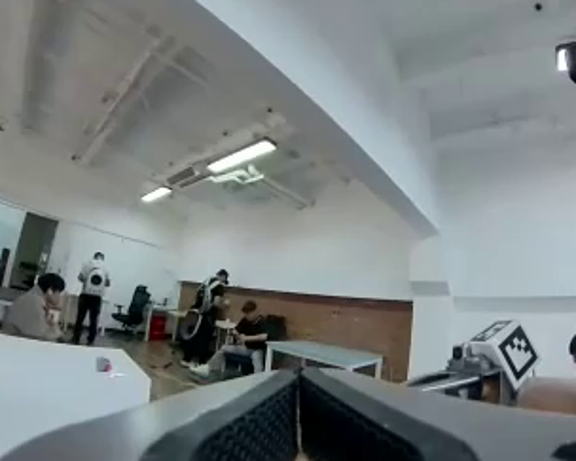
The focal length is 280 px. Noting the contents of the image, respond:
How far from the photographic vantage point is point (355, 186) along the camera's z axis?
385.4 centimetres

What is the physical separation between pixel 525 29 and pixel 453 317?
107.06 inches

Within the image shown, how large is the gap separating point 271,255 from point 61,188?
179.18 inches

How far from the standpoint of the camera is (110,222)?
18.066 ft

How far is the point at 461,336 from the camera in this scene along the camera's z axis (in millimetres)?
2590

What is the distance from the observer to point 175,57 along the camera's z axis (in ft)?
8.205

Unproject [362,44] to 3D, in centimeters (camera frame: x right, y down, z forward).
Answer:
(52.8, -131.3, 176.3)

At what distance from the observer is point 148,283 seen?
583.5cm

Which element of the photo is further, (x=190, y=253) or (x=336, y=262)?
(x=190, y=253)

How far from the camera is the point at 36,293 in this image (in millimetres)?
1731

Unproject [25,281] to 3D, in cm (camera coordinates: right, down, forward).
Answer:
(-595.8, 120.0, 512.3)

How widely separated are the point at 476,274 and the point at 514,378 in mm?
2838

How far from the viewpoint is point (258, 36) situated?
994 mm

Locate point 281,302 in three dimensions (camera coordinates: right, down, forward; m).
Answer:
(-0.101, 1.098, 4.270)

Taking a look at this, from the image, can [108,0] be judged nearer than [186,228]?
Yes

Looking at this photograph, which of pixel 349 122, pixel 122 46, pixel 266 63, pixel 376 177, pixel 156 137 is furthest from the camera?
pixel 156 137

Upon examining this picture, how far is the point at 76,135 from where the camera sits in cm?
429.8

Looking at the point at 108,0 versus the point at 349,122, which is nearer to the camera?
the point at 349,122

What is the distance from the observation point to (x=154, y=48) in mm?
2271

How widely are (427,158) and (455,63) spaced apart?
97.9cm

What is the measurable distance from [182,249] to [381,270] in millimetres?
4575

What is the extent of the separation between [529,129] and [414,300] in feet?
7.019

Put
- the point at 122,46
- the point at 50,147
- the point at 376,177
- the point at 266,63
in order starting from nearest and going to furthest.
the point at 266,63
the point at 376,177
the point at 122,46
the point at 50,147
